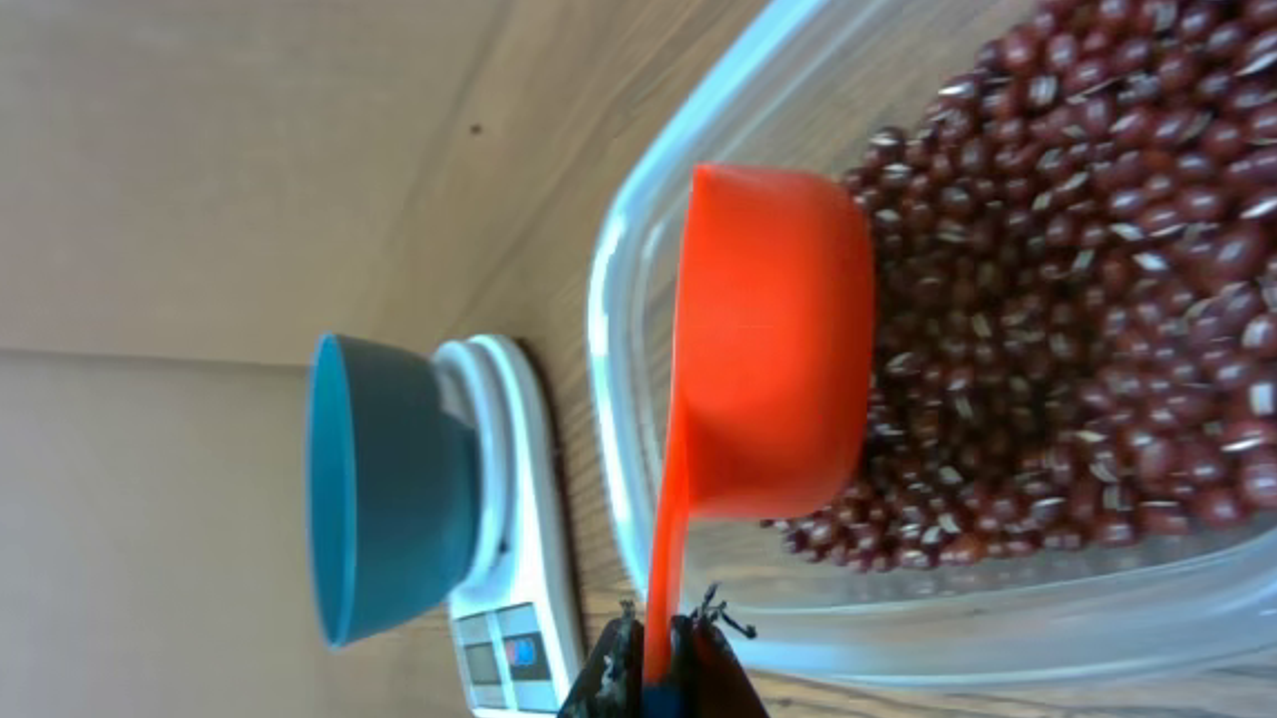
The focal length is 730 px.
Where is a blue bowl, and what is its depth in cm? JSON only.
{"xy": [393, 467], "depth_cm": 33.1}
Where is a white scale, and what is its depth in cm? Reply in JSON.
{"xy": [513, 598], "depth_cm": 37.8}
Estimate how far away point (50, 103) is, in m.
0.493
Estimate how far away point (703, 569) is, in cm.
27.7
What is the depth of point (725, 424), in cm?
10.6
